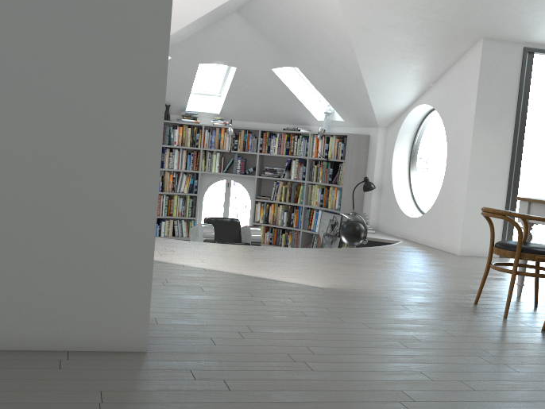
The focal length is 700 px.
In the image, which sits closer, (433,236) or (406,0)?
(406,0)

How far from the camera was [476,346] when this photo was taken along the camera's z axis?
400 centimetres

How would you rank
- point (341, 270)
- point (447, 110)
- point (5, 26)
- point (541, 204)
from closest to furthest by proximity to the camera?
point (5, 26) < point (541, 204) < point (341, 270) < point (447, 110)

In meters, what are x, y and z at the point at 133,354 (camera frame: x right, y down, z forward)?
(-0.65, 0.70, 3.25)

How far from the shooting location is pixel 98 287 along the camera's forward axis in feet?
10.6

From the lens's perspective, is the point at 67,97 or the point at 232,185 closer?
the point at 67,97

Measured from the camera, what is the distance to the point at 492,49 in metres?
7.99

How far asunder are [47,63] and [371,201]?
7562mm

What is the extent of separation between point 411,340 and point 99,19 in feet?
7.86

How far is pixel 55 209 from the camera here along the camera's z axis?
3137 millimetres

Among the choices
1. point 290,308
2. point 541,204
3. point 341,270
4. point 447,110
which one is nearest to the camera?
point 290,308

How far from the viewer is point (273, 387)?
117 inches

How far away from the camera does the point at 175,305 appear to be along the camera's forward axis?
433 centimetres

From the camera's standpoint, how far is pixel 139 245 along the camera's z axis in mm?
3258

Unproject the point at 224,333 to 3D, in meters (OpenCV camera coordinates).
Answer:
(-0.26, 0.70, 3.77)

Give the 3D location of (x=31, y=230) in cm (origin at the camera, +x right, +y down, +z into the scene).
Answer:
(-108, 12, 312)

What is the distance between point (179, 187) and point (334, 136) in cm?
267

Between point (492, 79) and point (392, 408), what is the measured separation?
5.96 metres

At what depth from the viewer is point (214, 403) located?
8.93 ft

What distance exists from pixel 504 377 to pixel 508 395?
0.90 feet

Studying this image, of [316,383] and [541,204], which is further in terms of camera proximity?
[541,204]

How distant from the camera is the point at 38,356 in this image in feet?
10.1

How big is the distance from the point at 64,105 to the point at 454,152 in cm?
608
